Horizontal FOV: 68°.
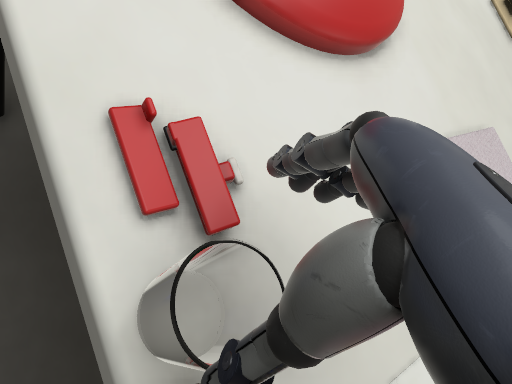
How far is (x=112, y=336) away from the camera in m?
0.236

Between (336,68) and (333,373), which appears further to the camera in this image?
(336,68)

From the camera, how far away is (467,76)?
2.143 ft

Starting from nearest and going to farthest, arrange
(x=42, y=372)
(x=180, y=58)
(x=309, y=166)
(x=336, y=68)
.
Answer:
(x=309, y=166)
(x=180, y=58)
(x=336, y=68)
(x=42, y=372)

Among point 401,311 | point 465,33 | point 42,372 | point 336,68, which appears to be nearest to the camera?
point 401,311

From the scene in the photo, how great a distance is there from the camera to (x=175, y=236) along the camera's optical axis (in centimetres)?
27.8

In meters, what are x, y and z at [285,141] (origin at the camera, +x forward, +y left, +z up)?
(0.370, -0.029, 0.049)

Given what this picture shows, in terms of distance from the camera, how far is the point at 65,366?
0.843 m

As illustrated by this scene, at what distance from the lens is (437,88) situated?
1.898 feet

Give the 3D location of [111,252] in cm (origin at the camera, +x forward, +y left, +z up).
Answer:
(25.1, 9.5, -4.0)

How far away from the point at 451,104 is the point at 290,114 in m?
0.335

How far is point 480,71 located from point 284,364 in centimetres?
74.3

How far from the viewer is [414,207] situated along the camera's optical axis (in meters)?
0.093

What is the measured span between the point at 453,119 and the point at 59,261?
87.5 centimetres

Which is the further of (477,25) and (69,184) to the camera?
(477,25)

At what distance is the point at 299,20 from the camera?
409mm

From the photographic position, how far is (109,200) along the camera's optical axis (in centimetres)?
26.2

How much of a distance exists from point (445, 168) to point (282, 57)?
1.126 ft

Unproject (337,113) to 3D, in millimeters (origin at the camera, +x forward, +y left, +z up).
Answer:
(428, -91, 88)

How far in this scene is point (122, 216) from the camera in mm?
263

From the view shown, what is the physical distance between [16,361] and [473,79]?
1046mm

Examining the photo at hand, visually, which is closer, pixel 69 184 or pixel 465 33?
pixel 69 184

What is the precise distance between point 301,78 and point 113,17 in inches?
7.72
